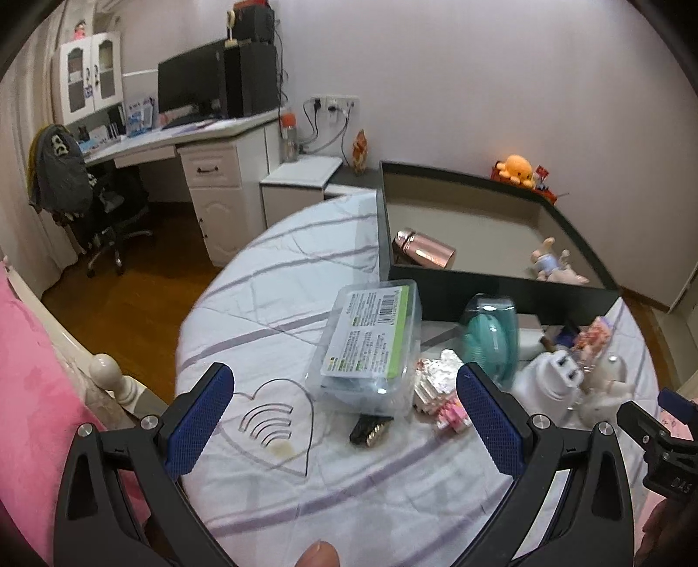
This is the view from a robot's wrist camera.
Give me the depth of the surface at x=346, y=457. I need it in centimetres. 13.6 centimetres
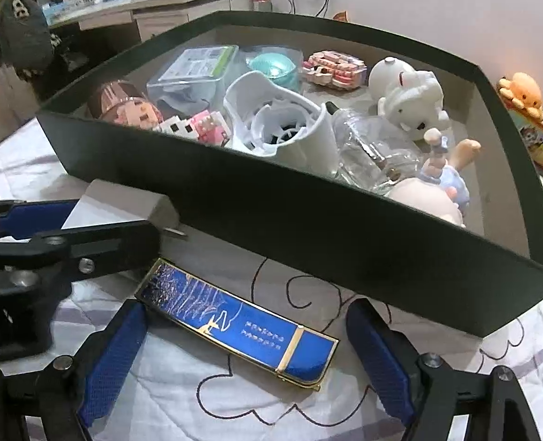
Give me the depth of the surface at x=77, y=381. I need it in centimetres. 5.7 centimetres
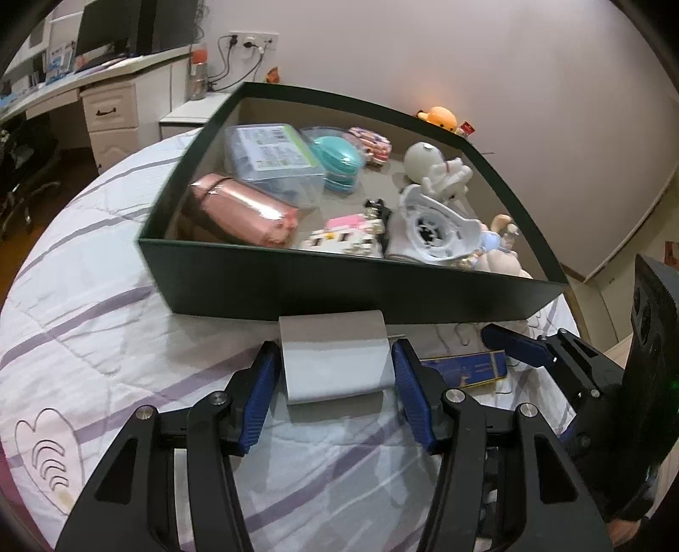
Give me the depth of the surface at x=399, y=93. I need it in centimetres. 100.3 centimetres
